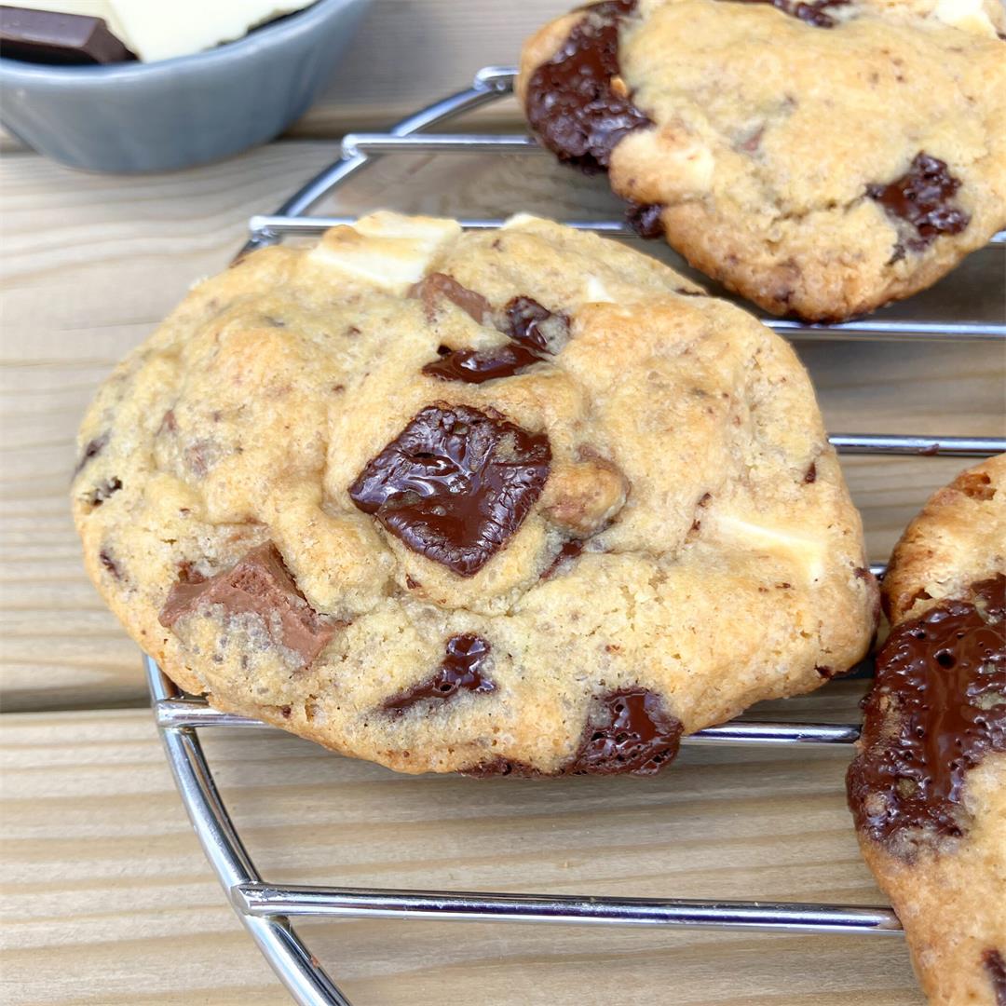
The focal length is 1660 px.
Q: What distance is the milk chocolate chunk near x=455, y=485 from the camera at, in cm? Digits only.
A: 18.3
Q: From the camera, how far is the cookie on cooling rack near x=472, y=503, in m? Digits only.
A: 0.182
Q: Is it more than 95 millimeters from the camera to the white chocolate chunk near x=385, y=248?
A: yes
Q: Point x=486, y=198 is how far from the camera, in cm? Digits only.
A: 25.5
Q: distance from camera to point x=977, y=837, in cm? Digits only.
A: 17.1
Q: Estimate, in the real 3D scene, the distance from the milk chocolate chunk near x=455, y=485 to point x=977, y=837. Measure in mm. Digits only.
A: 66
